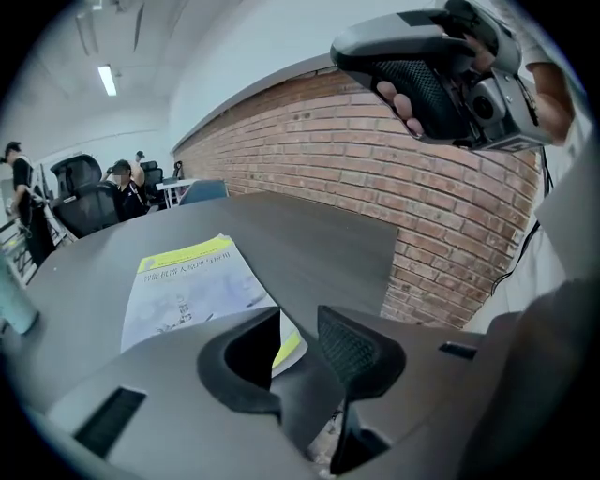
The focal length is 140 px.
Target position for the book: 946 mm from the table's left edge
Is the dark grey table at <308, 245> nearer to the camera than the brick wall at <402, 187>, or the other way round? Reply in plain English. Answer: Of the brick wall at <402, 187> and the dark grey table at <308, 245>, the shallower in depth is the dark grey table.
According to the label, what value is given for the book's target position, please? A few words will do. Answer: 946 mm
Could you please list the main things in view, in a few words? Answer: Book, table, gripper jaws, handheld device, chairs, people, walls, ceiling light
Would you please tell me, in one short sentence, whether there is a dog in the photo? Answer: No, there is no dog in view.
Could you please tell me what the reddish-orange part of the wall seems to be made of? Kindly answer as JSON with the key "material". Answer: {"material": "brick"}
